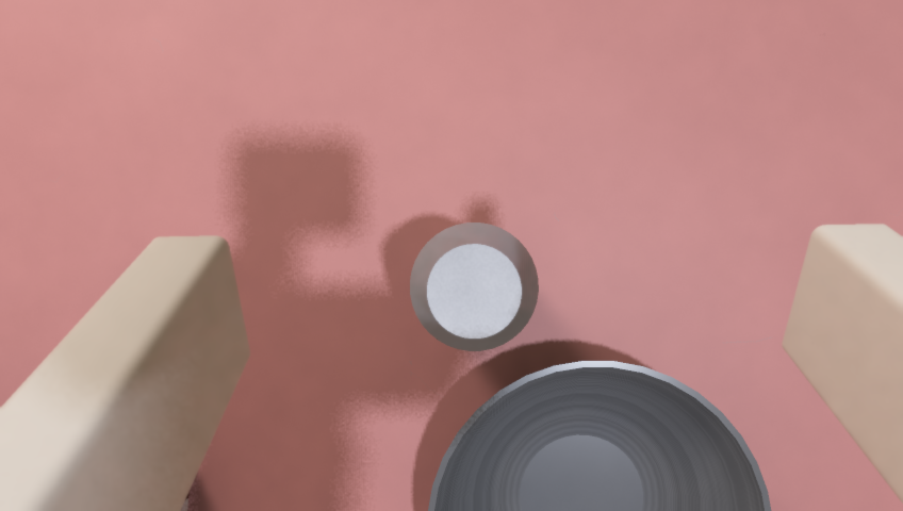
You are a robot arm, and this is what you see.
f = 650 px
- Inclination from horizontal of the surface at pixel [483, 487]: 43 deg
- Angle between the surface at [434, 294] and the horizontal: 0 deg
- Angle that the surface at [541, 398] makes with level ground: 50 deg
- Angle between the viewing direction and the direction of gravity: 2 deg
